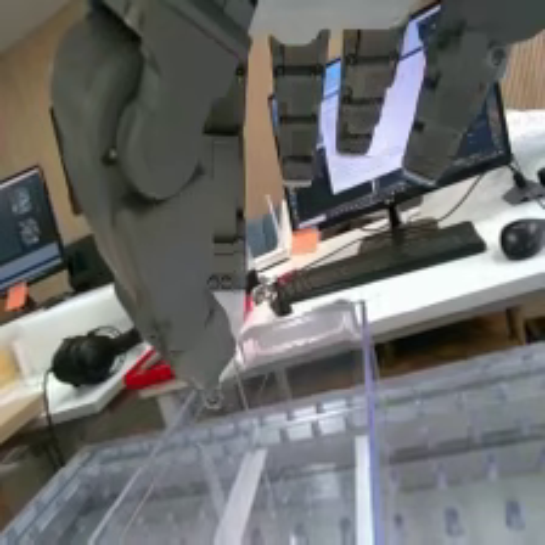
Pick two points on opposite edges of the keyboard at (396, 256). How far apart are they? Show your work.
Physical size ≈ 41.8 cm
Edge pixels: (279, 293), (476, 231)
Size in the image = √((476 − 279)² + (293 − 231)²) = 207 px
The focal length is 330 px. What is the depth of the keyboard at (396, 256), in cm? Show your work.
Distance = focal length × physical size ÷ size in the image = 330 × 41.8 ÷ 207 = 66.6 cm
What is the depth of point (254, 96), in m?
2.436
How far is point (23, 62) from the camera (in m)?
3.038
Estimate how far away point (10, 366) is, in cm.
105.6
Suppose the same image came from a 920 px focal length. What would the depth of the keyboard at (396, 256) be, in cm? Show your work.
Distance = focal length × physical size ÷ size in the image = 920 × 41.8 ÷ 207 = 185.8 cm
